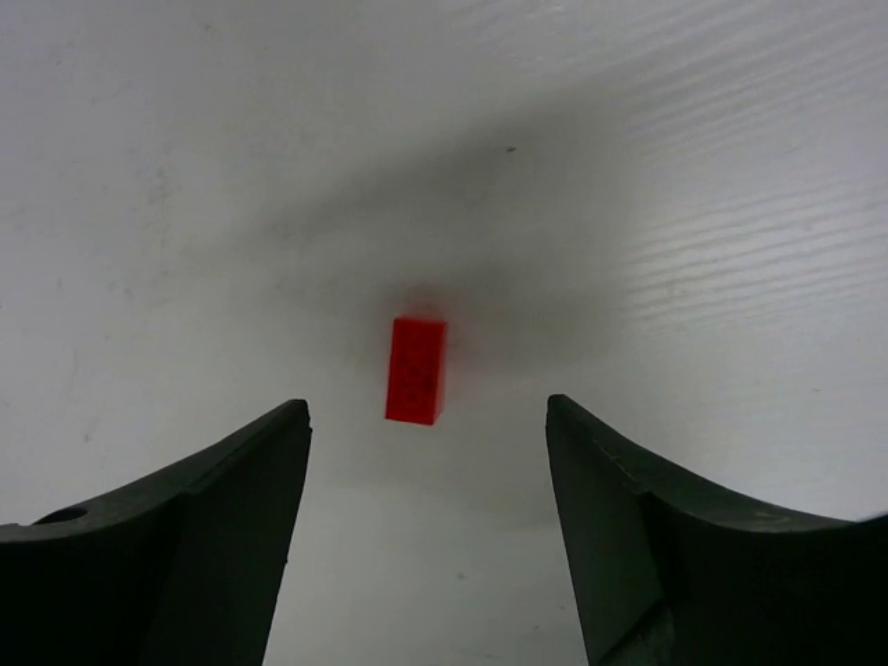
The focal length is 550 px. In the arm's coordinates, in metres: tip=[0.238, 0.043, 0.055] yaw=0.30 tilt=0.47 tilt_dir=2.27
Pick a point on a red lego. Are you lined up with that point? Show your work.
Red lego: pixel (414, 401)
Where the gripper would land: (442, 372)
Error right in the picture ≈ -0.008 m
Error up in the picture ≈ -0.010 m
Picture right, in the arm's axes = (cos(yaw), sin(yaw)) = (cos(0.30), sin(0.30)) = (0.955, 0.296)
Picture up, in the arm's axes = (-sin(yaw), cos(yaw)) = (-0.296, 0.955)
Move = error right × picture right + error up × picture up = -0.008 × (0.955, 0.296) + (-0.010) × (-0.296, 0.955) = (-0.005, -0.012) m
Goal = tip + move = (0.238, 0.043) + (-0.005, -0.012) = (0.233, 0.031) m
Distance to move = √((-0.005)² + (-0.012)²) = 0.013 m
Lined up (within 0.02 m)? 0.013 < 0.02, so yes
